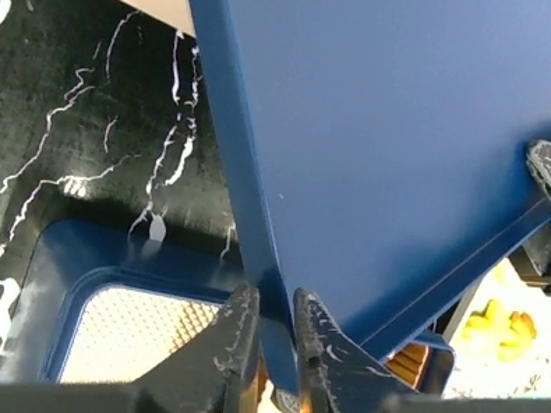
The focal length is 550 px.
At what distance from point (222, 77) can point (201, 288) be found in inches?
3.95

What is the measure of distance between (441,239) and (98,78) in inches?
6.52

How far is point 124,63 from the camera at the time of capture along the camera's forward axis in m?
0.250

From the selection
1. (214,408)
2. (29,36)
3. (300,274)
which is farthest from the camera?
(29,36)

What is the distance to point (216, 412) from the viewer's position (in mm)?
67

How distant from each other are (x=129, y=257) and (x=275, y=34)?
109 mm

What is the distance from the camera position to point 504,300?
406 millimetres

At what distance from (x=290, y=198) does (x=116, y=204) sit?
125mm

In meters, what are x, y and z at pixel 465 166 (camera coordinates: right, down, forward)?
(0.082, -0.017, 0.234)

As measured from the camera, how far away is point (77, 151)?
0.816 ft

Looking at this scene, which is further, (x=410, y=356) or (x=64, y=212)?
(x=410, y=356)

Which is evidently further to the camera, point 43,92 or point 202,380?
point 43,92

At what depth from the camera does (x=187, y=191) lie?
279mm

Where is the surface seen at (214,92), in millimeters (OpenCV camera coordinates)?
(-15, -28, 137)

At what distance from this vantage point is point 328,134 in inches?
6.96

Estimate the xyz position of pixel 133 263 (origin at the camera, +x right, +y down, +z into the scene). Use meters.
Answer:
(-0.055, 0.022, 0.211)

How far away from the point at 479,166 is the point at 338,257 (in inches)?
3.92

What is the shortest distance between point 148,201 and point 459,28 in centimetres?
16.2

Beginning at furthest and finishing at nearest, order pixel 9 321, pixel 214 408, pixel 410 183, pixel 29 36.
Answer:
pixel 9 321 > pixel 29 36 > pixel 410 183 > pixel 214 408

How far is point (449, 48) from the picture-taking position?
220 millimetres

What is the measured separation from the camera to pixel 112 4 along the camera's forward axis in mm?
242

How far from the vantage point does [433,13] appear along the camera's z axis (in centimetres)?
21.1
